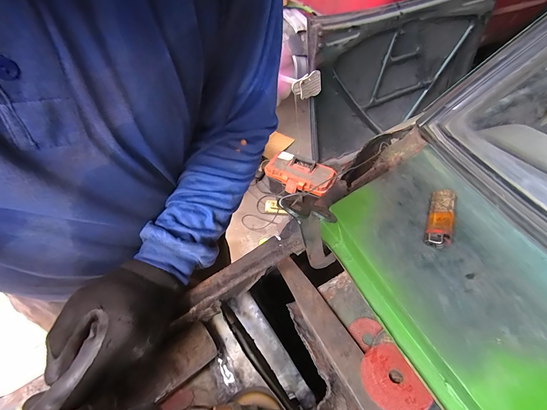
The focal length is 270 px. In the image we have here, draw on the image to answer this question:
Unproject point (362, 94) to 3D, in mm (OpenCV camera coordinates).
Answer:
(487, -602, 1481)

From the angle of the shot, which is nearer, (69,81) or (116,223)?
(69,81)

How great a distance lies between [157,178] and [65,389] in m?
0.20

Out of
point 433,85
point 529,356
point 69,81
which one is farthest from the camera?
point 433,85

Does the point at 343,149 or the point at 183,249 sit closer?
the point at 183,249

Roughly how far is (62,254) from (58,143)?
0.412 ft

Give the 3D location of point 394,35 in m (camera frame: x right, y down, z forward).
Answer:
(0.595, -0.831, 1.338)

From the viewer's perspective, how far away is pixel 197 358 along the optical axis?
1.027 ft

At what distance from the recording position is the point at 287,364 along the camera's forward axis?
34.0 centimetres

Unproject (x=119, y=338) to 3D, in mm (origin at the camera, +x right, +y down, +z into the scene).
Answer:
(-129, 112, 225)

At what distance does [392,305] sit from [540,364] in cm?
11.4

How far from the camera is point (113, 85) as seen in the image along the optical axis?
0.619 ft

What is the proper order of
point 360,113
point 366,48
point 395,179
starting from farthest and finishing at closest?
point 360,113 > point 366,48 > point 395,179

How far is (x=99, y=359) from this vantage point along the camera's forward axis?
21.6cm

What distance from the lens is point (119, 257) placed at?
30.6 centimetres

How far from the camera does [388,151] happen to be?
445 millimetres

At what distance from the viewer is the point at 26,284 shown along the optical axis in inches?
10.97

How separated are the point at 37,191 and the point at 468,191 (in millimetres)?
424

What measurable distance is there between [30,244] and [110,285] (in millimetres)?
80

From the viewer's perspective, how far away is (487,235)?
28.7 centimetres

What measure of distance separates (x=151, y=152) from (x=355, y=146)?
157.3 cm

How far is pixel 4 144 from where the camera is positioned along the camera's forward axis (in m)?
0.18

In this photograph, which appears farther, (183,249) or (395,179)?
(395,179)
